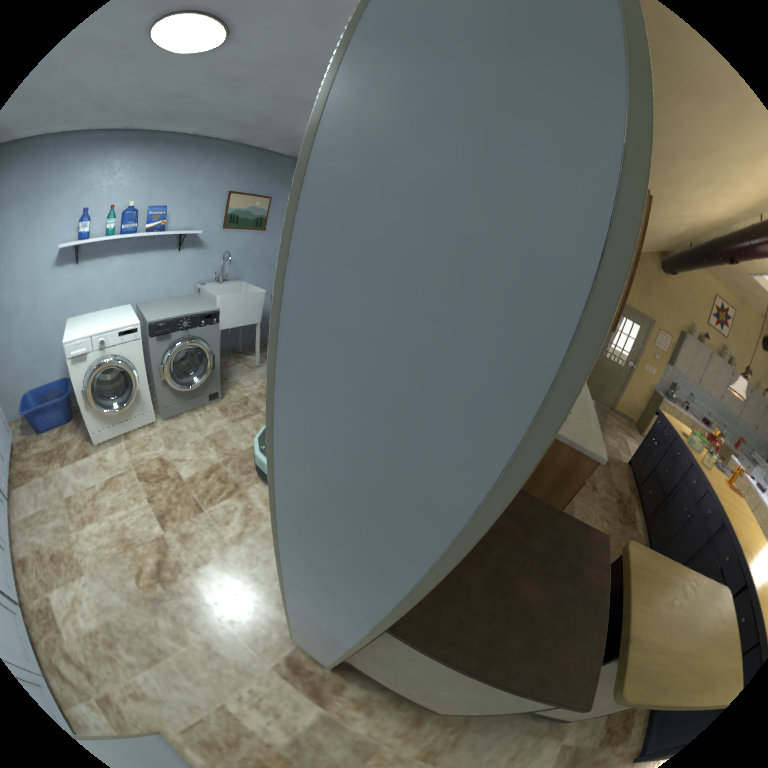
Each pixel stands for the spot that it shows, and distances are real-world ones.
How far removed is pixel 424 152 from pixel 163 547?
5.954 ft

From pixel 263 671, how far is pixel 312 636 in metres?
0.60

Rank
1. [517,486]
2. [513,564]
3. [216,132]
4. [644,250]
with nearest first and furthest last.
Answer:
[517,486] < [513,564] < [216,132] < [644,250]

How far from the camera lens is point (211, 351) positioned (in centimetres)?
193.5

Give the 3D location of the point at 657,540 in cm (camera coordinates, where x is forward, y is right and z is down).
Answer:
(146.2, 254.7, 145.8)

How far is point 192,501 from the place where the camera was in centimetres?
135.0

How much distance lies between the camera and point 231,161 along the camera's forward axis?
192.7 centimetres

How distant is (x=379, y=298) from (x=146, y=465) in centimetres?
213.3

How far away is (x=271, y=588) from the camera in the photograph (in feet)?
3.55

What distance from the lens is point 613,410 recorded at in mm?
4591

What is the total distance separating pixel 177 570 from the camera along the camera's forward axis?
95.4cm

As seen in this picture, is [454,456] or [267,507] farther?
[267,507]

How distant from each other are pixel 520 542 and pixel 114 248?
3263 mm

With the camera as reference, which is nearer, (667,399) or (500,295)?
(500,295)

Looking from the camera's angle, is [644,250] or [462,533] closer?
[462,533]

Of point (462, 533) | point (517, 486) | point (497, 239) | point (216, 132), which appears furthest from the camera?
point (216, 132)

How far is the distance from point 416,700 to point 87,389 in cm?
247.7

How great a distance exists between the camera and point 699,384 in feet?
10.05

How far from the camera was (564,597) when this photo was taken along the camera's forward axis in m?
0.49

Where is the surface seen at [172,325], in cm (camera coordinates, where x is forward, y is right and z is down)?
(159.8, -150.0, -41.5)

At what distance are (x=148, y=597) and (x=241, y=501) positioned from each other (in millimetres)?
847

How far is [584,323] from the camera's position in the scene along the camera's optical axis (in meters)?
0.11

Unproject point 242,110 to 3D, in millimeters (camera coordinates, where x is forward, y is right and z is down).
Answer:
(1151, -998, -1928)
